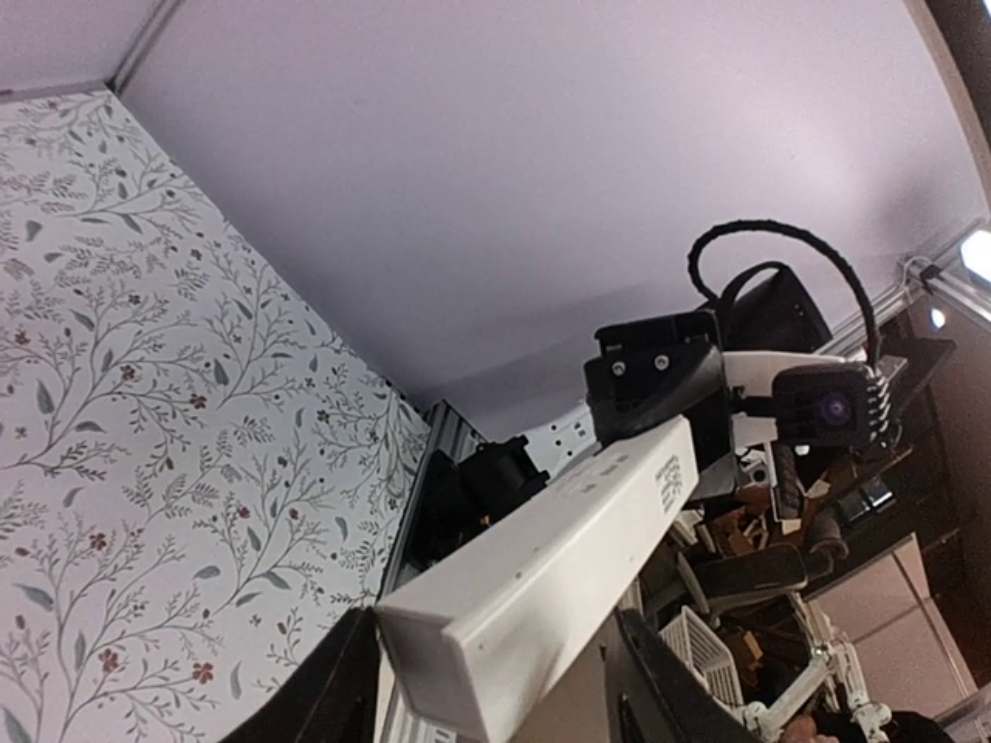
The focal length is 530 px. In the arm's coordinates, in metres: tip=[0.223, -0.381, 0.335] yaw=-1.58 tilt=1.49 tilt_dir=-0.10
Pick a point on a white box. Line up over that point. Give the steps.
White box: at (573, 542)
Going straight down, the gripper lands at: (492, 637)
Offset right in the picture ≈ 0.009 m
Offset up in the picture ≈ 0.021 m
Picture right, in the arm's axes = (cos(yaw), sin(yaw)) = (cos(-1.58), sin(-1.58)) = (-0.009, -1.000)
Picture up, in the arm's axes = (-sin(yaw), cos(yaw)) = (1.000, -0.009)
Move = offset right × picture right + offset up × picture up = 0.009 × (-0.009, -1.000) + 0.021 × (1.000, -0.009) = (0.021, -0.009) m
New position = tip + move = (0.223, -0.381) + (0.021, -0.009) = (0.244, -0.390) m
Length of the move = √(0.021² + (-0.009)²) = 0.023 m
Lined up before moving (within 0.02 m)? 0.023 ≥ 0.02, so no
